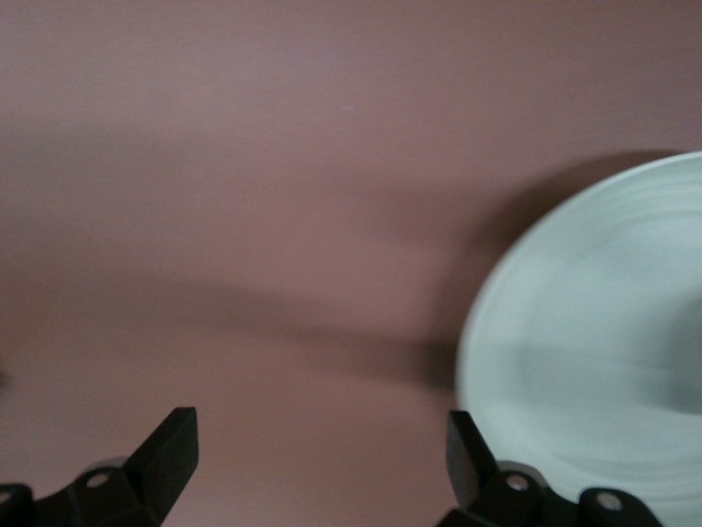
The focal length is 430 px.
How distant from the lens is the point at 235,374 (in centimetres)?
27.7

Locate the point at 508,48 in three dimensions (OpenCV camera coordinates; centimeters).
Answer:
(7.6, -10.6, 20.7)

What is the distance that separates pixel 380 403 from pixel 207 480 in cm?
14.4

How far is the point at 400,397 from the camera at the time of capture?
0.872ft

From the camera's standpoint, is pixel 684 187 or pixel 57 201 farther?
pixel 57 201

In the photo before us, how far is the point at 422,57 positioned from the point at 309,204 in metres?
0.10

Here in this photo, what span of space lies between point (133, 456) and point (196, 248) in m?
0.16

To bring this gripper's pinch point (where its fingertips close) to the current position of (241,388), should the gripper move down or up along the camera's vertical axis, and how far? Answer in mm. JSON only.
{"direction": "down", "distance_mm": 21}

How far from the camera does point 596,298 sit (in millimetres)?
228

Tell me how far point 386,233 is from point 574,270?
0.10 m

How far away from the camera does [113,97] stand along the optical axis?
237 millimetres

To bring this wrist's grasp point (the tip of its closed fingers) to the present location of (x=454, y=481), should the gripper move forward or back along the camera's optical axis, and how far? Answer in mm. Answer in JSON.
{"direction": "back", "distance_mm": 28}

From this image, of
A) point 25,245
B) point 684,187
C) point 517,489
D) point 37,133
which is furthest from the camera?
point 25,245

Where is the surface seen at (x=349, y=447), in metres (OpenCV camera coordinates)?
(-0.003, 0.121, 0.281)

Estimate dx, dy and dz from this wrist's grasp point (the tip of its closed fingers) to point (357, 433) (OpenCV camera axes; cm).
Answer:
(1.3, 5.0, 11.3)

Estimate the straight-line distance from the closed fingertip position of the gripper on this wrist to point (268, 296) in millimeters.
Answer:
111

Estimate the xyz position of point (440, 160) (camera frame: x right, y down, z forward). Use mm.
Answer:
(46, -55, 225)

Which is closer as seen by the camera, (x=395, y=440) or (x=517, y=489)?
(x=517, y=489)

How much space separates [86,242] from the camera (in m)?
0.26

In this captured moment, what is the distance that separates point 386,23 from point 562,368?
0.685ft

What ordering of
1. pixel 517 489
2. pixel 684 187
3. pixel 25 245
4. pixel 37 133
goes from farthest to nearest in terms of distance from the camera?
1. pixel 25 245
2. pixel 37 133
3. pixel 684 187
4. pixel 517 489

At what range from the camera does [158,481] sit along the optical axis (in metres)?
0.12

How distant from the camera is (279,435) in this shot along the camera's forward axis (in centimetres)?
28.5

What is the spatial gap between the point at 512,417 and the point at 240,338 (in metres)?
0.17

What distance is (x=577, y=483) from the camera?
25.5 cm

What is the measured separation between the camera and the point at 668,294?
0.22 m

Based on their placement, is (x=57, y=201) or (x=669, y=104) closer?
(x=669, y=104)
